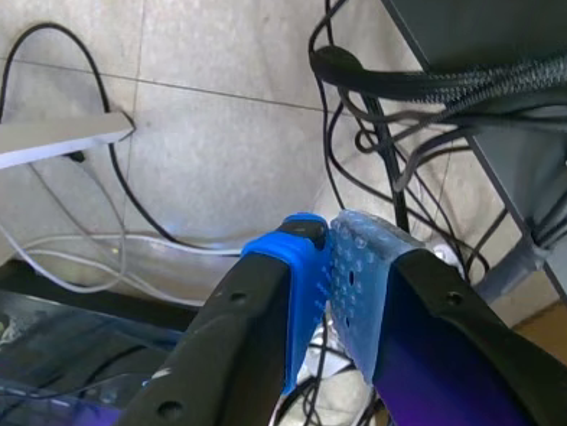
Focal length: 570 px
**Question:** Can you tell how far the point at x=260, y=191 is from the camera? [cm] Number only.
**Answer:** 90.0

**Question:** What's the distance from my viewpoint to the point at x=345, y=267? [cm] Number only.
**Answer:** 11.1

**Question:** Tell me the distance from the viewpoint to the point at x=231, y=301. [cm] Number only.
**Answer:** 8.7

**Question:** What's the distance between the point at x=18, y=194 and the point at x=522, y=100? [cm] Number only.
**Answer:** 90.3

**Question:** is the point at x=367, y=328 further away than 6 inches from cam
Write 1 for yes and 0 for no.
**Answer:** 0

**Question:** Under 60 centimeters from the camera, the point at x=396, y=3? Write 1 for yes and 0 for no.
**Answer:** 1

